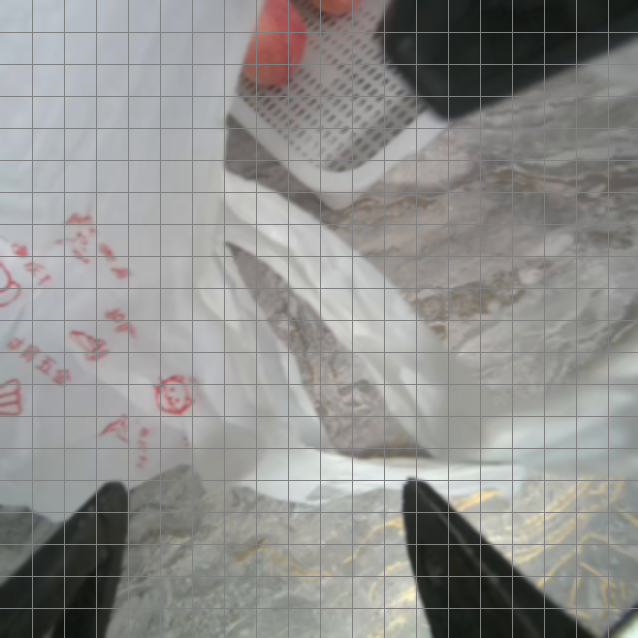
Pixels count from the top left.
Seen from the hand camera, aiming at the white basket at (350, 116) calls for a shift up.
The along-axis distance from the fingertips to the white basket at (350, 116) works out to 336 mm.
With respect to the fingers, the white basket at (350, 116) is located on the right.
